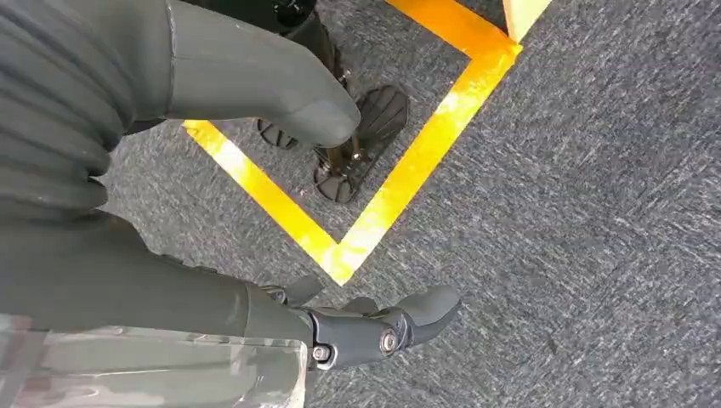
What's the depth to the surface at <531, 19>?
58.4 cm
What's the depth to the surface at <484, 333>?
61.8 cm
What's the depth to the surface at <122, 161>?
102.4 cm
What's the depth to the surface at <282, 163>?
80.2 cm
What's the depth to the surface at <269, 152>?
81.8 cm
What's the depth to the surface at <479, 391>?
61.7 cm
